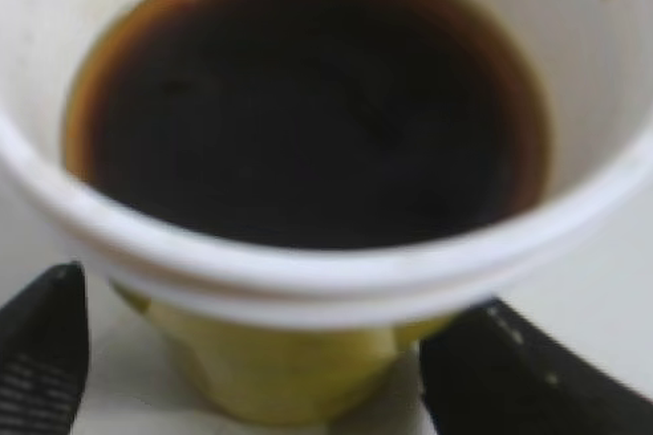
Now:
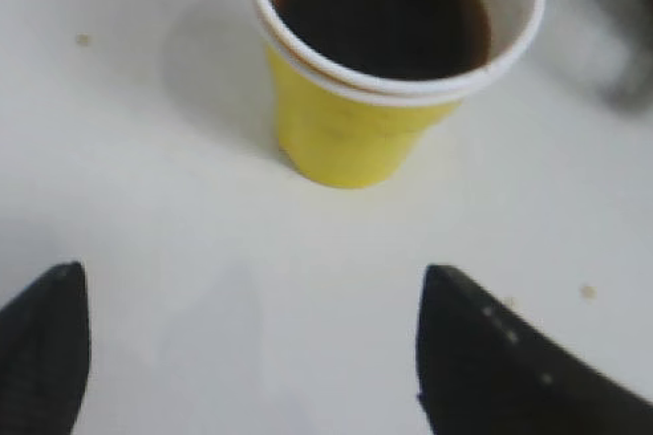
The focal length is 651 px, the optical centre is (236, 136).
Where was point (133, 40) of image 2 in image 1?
out of view
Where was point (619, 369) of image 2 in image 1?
out of view
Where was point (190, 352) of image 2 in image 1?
out of view
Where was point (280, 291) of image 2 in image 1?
out of view
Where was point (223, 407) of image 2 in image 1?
out of view
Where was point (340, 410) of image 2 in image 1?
out of view
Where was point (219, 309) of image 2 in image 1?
out of view
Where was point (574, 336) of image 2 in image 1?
out of view
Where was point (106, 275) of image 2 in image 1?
out of view
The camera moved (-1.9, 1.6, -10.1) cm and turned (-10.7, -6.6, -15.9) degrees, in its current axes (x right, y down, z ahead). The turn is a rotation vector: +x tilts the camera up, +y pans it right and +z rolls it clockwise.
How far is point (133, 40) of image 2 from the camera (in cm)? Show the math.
Match in image 1: out of view, so can't triangulate
Depth by eye ≈ 24.7 cm
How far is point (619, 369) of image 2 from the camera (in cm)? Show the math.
Match in image 1: out of view, so can't triangulate
Depth by eye ≈ 19.9 cm
